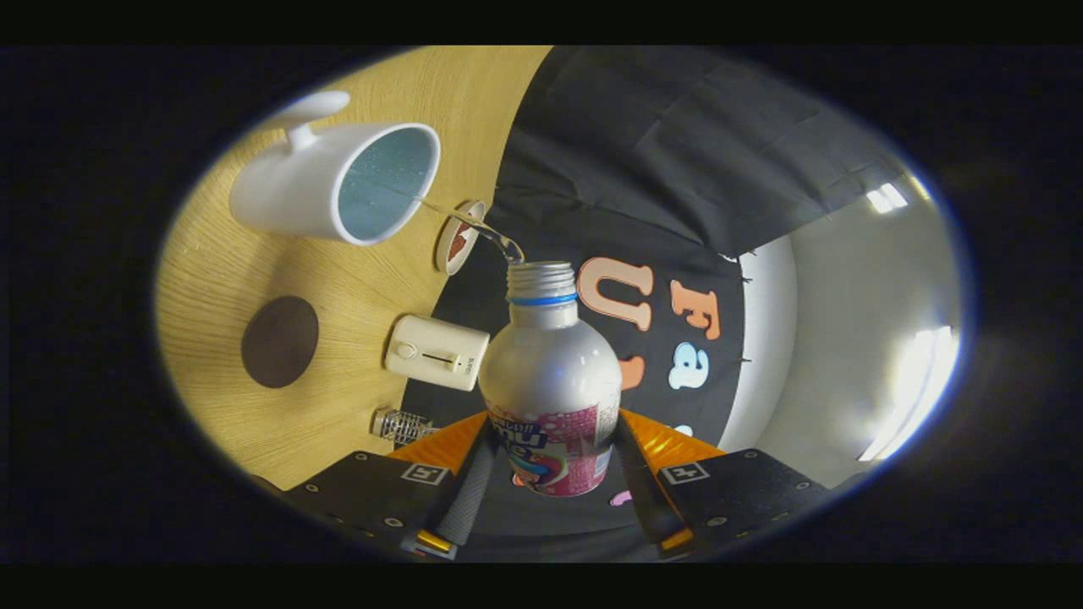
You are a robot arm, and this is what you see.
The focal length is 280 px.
**Question:** Looking at the bottle seen at (x=551, y=366), how wide is it?
1) 3.9 inches 2) 2.4 inches
**Answer:** 2

**Question:** How far off is the bottle seen at (x=551, y=366) from whoever took this picture?
1) 2.0 inches 2) 1.0 inches 3) 4.1 inches
**Answer:** 3

